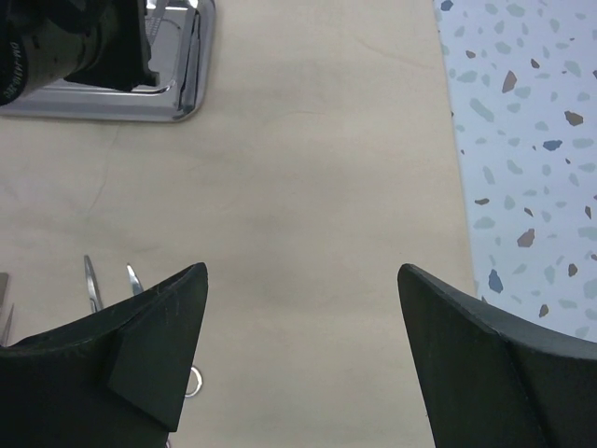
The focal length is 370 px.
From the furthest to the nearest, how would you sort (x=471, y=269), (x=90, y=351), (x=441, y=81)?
(x=441, y=81)
(x=471, y=269)
(x=90, y=351)

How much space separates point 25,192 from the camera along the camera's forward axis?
0.365m

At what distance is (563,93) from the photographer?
0.373m

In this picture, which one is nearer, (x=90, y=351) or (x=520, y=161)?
(x=90, y=351)

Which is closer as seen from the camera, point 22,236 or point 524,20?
point 22,236

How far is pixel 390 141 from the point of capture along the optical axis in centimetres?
36.6

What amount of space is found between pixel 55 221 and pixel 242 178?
0.623 ft

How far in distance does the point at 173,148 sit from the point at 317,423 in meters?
0.293

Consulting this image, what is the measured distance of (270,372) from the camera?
32.4cm

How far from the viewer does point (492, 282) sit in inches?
13.24

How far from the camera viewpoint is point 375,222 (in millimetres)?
349

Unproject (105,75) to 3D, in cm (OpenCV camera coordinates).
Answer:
(-14.2, -11.0, 25.7)

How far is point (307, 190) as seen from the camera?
358 mm

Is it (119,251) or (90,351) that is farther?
(119,251)

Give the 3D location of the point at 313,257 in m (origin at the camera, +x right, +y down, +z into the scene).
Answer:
(0.007, 0.025, 0.344)

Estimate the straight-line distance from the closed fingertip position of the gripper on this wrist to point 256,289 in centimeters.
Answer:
19.9

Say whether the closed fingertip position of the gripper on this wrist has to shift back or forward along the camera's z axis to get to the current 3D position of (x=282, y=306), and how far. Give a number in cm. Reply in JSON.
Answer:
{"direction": "forward", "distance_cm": 18.6}

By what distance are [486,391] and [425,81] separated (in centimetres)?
36.5

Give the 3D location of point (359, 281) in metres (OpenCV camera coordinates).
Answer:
(0.049, 0.047, 0.338)

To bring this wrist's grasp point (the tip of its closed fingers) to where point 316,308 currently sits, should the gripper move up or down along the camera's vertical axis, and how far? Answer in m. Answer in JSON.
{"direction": "down", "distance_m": 0.054}

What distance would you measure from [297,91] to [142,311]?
13.09 inches

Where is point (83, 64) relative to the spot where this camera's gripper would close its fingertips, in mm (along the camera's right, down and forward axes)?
(-126, -112, 58)

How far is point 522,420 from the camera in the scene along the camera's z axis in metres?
0.066

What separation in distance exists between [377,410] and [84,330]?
0.956ft

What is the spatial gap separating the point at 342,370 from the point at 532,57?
1.225 feet

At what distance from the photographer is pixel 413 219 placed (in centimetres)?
34.9

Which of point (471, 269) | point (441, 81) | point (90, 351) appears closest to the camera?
point (90, 351)
